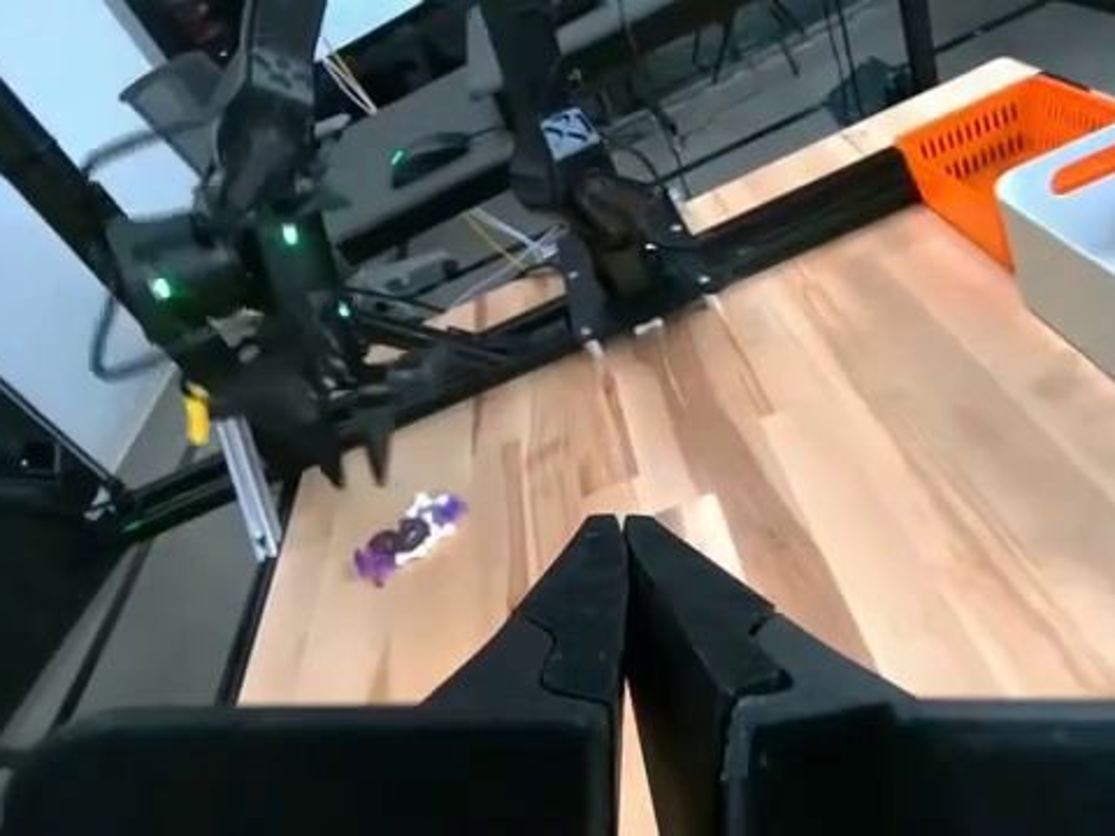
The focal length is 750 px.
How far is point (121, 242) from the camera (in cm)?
46.0
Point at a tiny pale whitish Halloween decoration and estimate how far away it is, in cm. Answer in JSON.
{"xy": [400, 544], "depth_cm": 56.8}
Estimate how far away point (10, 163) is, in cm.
53.0
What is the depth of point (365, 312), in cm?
64.3
